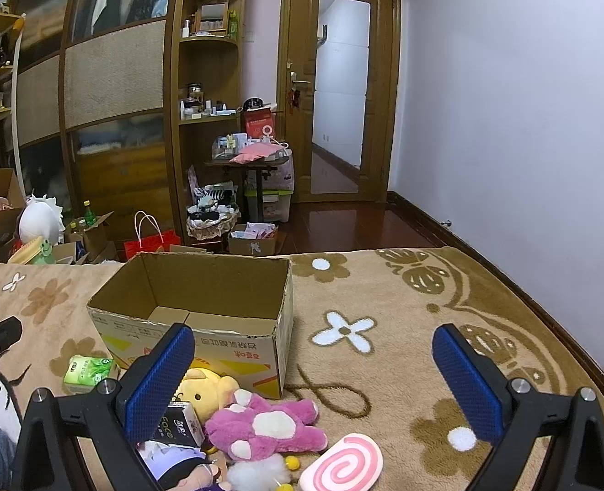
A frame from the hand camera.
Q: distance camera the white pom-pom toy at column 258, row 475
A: Roughly 18.2 centimetres
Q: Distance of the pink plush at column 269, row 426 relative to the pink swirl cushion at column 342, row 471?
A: Roughly 8.2 centimetres
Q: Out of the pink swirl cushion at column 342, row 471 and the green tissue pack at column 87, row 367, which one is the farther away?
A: The green tissue pack
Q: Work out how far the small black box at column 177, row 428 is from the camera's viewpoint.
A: Roughly 21.2 centimetres
